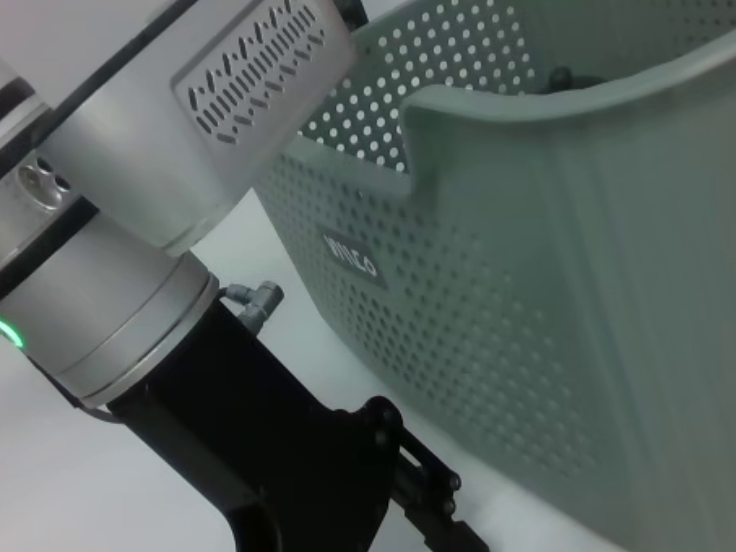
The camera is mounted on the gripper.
the camera and the spot at (221, 431) more than 100 millimeters apart?
[1] No [2] Yes
-> [2] Yes
More than 800 millimeters between the camera and the small label @ (348, 252)?
[1] Yes [2] No
-> [2] No
How far is the spot at (46, 325) from me, looking through this camera?
[1] 134 millimeters [2] 260 millimeters
-> [2] 260 millimeters
Which is further off, the spot at (296, 70) or the spot at (7, 47)?
[1] the spot at (7, 47) [2] the spot at (296, 70)
-> [1] the spot at (7, 47)
